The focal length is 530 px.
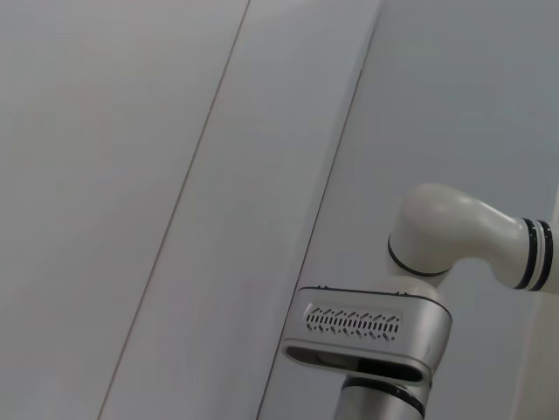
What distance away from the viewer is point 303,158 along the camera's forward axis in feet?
3.080

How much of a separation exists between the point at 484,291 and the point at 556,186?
206 millimetres

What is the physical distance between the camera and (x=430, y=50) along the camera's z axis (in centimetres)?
103.5

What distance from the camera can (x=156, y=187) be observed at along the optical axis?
2.080ft

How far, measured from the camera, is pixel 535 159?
35.07 inches

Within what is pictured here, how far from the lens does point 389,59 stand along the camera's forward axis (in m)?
1.067

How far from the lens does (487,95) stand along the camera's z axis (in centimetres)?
95.8

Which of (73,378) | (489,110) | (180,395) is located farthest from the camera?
(489,110)

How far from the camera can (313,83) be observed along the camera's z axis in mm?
926

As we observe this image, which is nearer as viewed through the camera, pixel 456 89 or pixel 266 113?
pixel 266 113

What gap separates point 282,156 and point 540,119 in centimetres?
44.1

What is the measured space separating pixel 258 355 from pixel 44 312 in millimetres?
461

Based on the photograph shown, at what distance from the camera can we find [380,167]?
3.286ft

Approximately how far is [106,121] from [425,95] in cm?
65.8

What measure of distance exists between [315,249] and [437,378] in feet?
1.001

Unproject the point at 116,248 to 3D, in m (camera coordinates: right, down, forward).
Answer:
(-0.174, 0.039, 0.592)

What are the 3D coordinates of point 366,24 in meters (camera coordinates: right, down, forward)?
(0.185, -0.374, 1.068)

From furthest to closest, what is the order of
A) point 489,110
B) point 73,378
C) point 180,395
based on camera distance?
point 489,110 → point 180,395 → point 73,378

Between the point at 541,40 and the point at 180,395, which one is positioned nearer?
the point at 180,395

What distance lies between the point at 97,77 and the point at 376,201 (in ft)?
1.932

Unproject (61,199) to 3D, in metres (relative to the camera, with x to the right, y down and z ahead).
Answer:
(-0.205, -0.013, 0.519)

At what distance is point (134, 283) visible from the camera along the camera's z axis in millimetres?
625

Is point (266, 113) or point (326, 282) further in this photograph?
point (326, 282)
